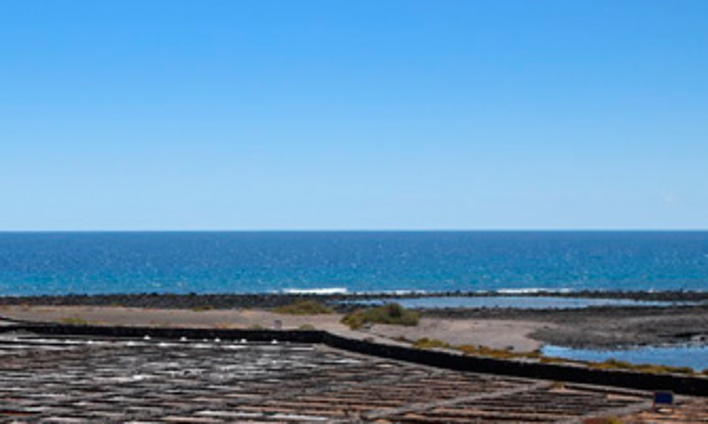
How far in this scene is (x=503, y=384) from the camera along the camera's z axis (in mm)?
37687

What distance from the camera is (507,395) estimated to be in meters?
35.5

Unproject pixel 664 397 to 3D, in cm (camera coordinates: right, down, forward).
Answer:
(662, 400, 3064)

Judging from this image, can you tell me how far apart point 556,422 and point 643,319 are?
156 feet

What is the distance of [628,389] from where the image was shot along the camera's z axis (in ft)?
120

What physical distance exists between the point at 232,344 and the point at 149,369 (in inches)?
340

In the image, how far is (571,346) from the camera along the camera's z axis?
59761mm

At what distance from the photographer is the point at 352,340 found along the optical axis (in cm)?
4720

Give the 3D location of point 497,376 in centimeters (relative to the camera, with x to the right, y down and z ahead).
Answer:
(399, 463, 3958)

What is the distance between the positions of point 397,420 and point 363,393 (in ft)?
16.3

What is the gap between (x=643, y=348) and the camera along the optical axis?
199ft

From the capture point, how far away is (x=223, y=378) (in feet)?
126

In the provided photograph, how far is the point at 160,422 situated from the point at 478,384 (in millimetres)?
10887

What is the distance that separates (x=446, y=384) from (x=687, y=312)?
47.4 m

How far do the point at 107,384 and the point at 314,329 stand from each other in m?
15.5

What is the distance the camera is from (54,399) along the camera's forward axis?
33005 millimetres

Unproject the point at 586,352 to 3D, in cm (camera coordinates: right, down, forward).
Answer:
(935, 576, 5768)

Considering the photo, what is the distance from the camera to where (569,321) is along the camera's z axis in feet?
244
